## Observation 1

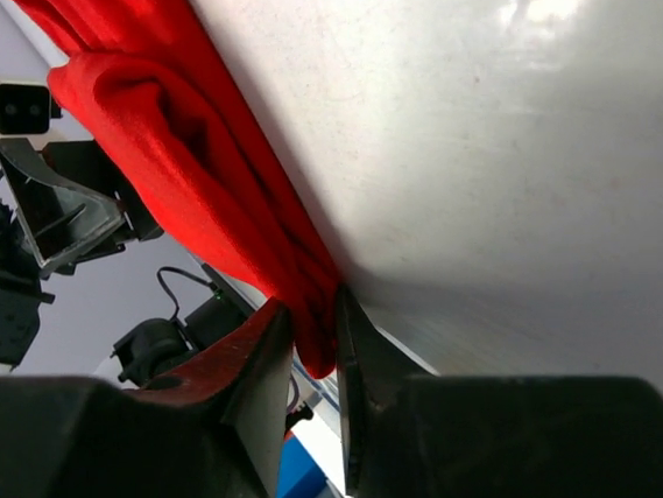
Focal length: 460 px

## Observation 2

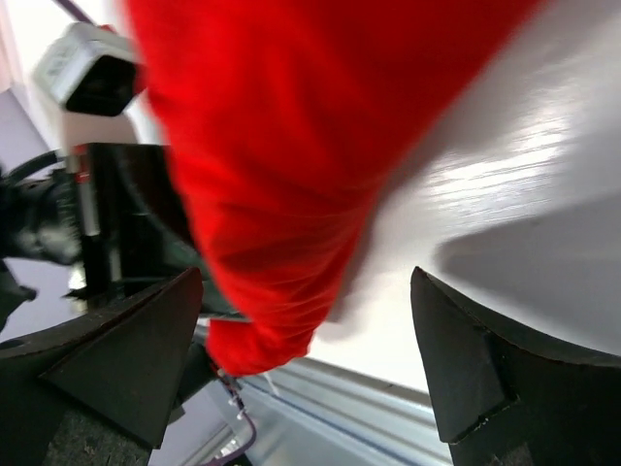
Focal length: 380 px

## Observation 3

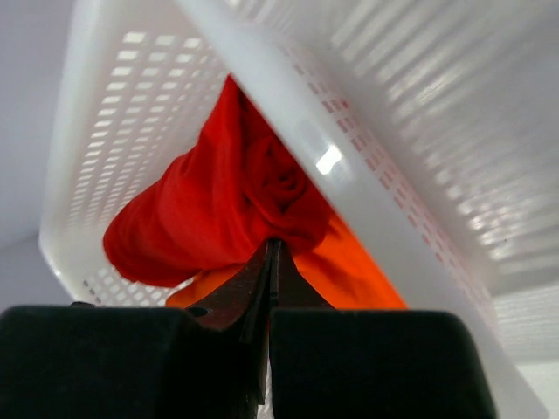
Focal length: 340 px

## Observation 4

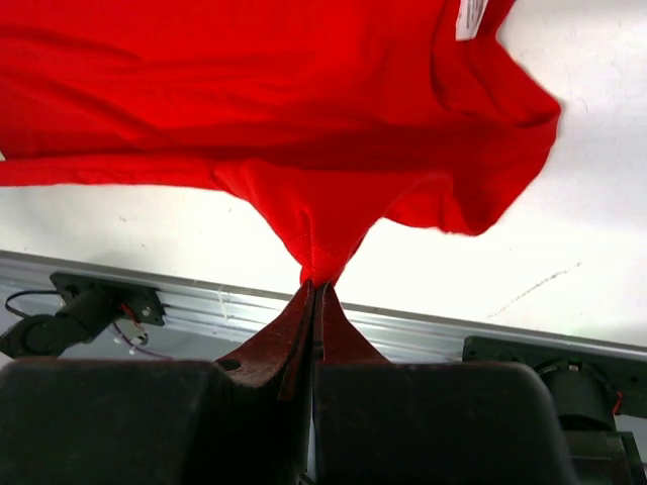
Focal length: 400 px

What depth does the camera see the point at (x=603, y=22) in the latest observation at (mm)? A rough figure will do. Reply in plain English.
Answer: Maybe 236 mm.
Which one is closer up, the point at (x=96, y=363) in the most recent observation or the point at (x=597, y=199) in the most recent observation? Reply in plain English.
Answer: The closer one is the point at (x=96, y=363) in the most recent observation.
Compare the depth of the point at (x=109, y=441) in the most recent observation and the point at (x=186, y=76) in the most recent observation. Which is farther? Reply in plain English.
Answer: The farther one is the point at (x=186, y=76) in the most recent observation.
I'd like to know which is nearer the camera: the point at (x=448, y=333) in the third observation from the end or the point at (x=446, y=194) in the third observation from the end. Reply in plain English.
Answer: The point at (x=448, y=333) in the third observation from the end is in front.
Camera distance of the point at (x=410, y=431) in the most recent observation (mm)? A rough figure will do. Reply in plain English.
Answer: Somewhere near 30 mm.
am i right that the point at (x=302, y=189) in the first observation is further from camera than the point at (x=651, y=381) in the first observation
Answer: Yes.
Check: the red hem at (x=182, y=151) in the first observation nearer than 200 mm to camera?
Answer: Yes.
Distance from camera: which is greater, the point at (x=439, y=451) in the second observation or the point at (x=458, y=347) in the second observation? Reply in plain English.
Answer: the point at (x=439, y=451) in the second observation
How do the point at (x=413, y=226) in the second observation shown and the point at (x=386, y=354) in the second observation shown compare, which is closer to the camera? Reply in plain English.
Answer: The point at (x=413, y=226) in the second observation shown, I think.
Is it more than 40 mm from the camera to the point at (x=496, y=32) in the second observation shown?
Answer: Yes.
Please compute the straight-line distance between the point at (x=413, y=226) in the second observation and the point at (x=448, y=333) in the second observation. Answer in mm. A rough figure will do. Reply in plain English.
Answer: It's about 53 mm.
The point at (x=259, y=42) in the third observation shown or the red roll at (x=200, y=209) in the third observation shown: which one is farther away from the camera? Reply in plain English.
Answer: That's the red roll at (x=200, y=209) in the third observation shown.
